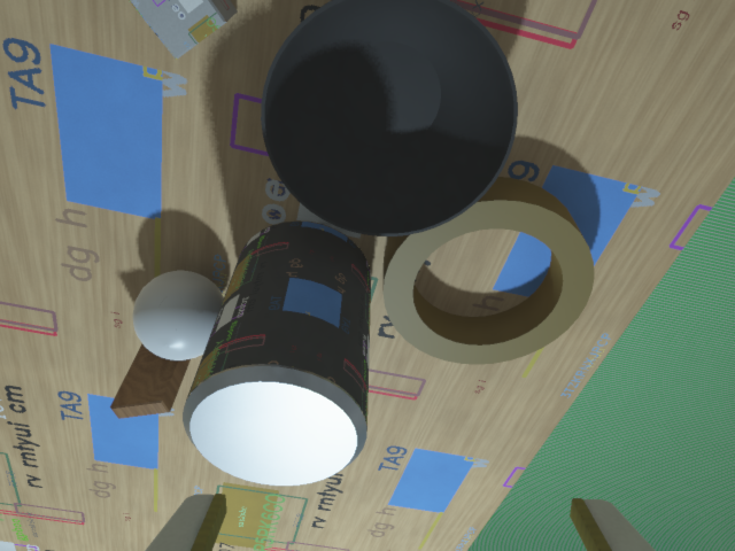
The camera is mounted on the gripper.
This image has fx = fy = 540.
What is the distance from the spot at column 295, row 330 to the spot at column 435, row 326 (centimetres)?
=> 11.0 cm
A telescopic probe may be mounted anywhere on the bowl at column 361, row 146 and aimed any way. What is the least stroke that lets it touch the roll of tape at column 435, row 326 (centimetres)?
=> 0.8 cm
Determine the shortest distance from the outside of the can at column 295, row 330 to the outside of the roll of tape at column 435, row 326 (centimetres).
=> 0.7 cm
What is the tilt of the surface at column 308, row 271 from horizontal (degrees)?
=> 90 deg
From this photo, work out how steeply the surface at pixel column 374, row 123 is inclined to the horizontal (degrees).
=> 0 deg
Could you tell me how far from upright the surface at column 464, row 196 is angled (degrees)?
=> 11 deg
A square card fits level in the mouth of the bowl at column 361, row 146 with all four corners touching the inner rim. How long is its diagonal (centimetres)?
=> 9.6 cm
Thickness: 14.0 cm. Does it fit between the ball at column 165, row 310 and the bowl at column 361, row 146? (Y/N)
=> N
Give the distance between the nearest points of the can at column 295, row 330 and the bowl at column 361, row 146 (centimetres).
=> 2.3 cm
